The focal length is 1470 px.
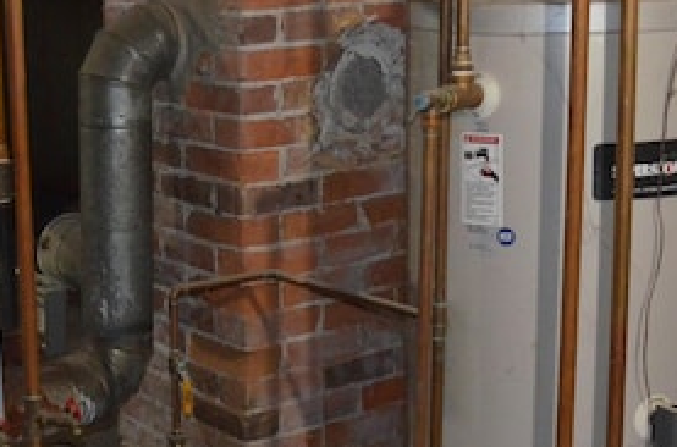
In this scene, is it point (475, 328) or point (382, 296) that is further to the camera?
point (382, 296)

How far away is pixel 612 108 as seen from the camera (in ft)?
7.27

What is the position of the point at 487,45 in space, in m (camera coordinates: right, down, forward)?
(0.22, -0.27, 2.27)

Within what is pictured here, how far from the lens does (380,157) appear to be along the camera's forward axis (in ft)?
9.36

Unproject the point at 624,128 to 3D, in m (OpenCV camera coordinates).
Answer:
(0.40, -0.13, 2.15)

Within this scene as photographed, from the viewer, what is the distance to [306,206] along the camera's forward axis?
9.00ft

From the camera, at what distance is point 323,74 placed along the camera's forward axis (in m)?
2.71

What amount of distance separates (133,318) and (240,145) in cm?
40

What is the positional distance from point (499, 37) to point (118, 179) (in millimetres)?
771

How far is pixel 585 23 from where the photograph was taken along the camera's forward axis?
215cm

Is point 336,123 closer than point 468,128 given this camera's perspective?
No

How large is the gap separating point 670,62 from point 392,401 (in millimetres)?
1008

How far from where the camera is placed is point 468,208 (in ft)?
7.64

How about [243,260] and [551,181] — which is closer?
[551,181]

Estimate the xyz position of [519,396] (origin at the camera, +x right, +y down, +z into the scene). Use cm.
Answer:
(28, 27, 233)

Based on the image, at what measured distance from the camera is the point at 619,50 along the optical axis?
7.10ft

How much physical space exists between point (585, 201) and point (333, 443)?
2.89ft

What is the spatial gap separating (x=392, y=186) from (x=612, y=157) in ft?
2.38

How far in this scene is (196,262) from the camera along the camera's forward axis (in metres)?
2.76

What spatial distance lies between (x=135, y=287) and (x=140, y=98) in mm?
353

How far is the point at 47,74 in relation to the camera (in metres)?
6.06
